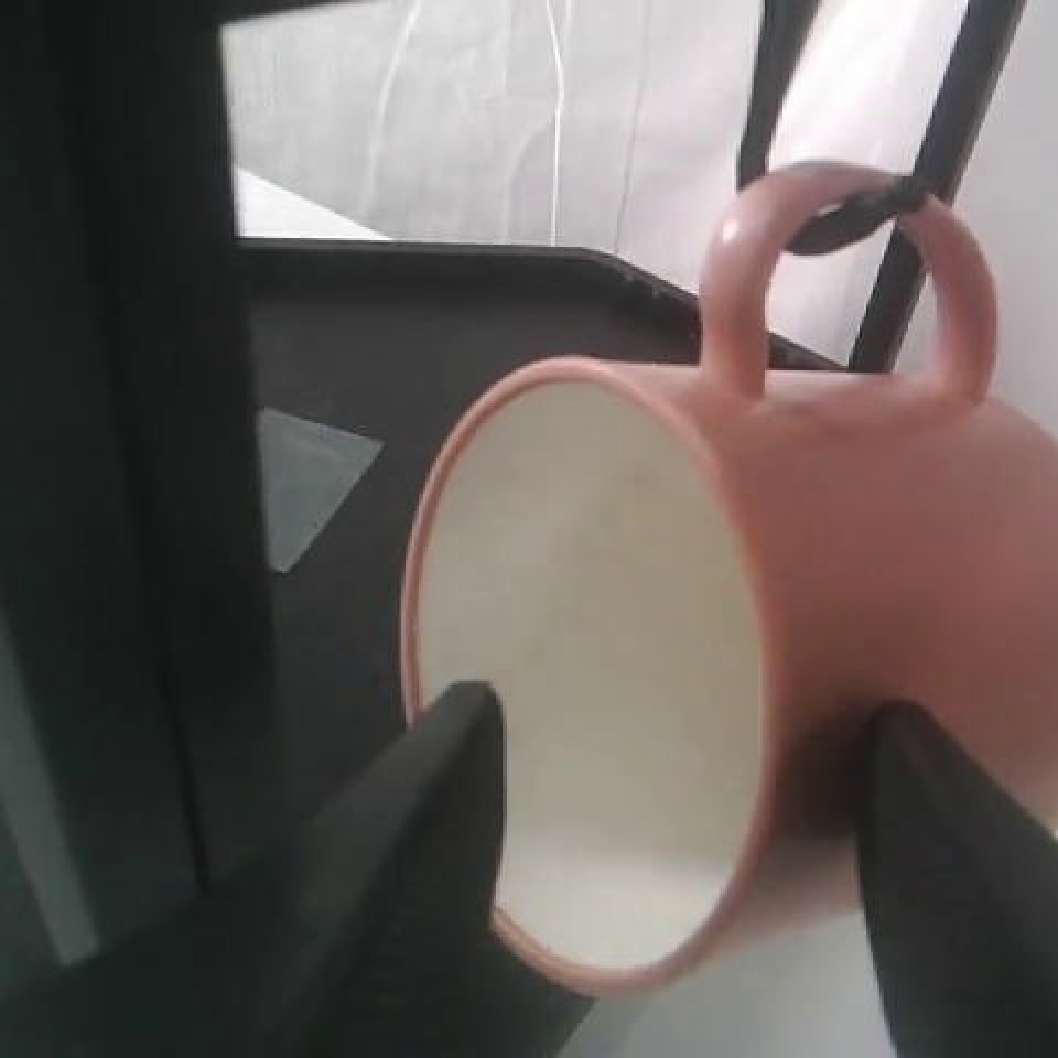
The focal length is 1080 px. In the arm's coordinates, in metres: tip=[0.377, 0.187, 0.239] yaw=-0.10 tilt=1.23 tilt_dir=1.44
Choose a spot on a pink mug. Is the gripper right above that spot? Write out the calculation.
Pink mug: pixel (931, 571)
Going straight down, the gripper lands at: (648, 931)
Gap right in the picture ~ 0.030 m
Gap up in the picture ~ 0.023 m
Picture right, in the arm's axes = (cos(yaw), sin(yaw)) = (cos(-0.10), sin(-0.10)) = (0.995, -0.100)
Picture up, in the arm's axes = (-sin(yaw), cos(yaw)) = (0.100, 0.995)
Move = gap right * picture right + gap up * picture up = 0.030 * (0.995, -0.100) + 0.023 * (0.100, 0.995) = (0.032, 0.020) m
Goal = tip + move = (0.377, 0.187) + (0.032, 0.020) = (0.409, 0.207) m
Length of the move = sqrt(0.032**2 + 0.020**2) = 0.038 m
Lined up (within 0.02 m)? 0.038 >= 0.02, so no
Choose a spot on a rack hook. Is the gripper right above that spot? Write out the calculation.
Rack hook: pixel (854, 210)
Going straight down, the gripper lands at: (648, 931)
Gap right in the picture ~ 0.016 m
Gap up in the picture ~ 0.056 m
Picture right, in the arm's axes = (cos(yaw), sin(yaw)) = (cos(-0.10), sin(-0.10)) = (0.995, -0.100)
Picture up, in the arm's axes = (-sin(yaw), cos(yaw)) = (0.100, 0.995)
Move = gap right * picture right + gap up * picture up = 0.016 * (0.995, -0.100) + 0.056 * (0.100, 0.995) = (0.022, 0.054) m
Goal = tip + move = (0.377, 0.187) + (0.022, 0.054) = (0.399, 0.241) m
Length of the move = sqrt(0.022**2 + 0.054**2) = 0.058 m
Lined up (within 0.02 m)? 0.058 >= 0.02, so no
